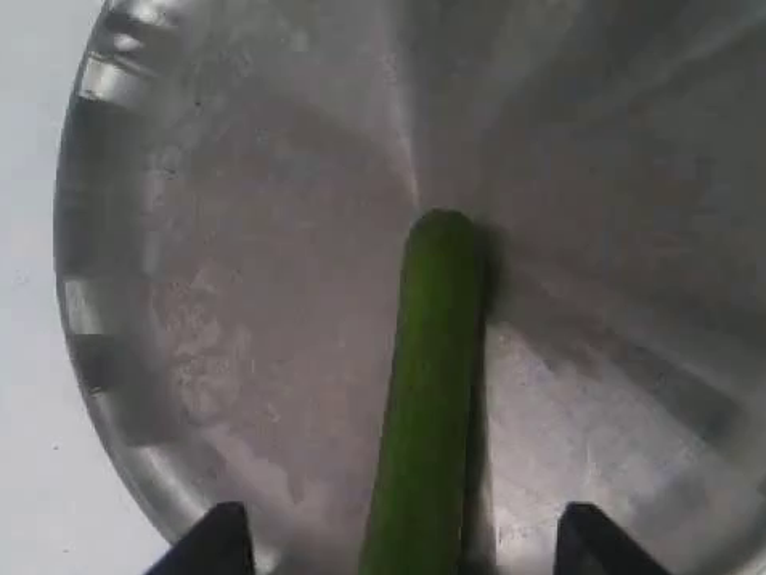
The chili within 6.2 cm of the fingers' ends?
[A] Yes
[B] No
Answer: [B]
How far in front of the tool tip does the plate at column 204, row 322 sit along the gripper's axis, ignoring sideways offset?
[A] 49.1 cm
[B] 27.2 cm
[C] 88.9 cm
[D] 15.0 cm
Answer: [D]
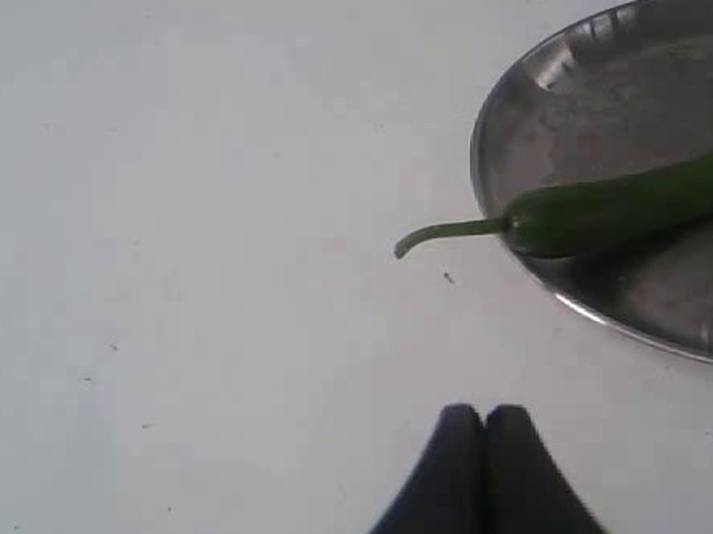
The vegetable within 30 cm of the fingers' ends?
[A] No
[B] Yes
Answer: [B]
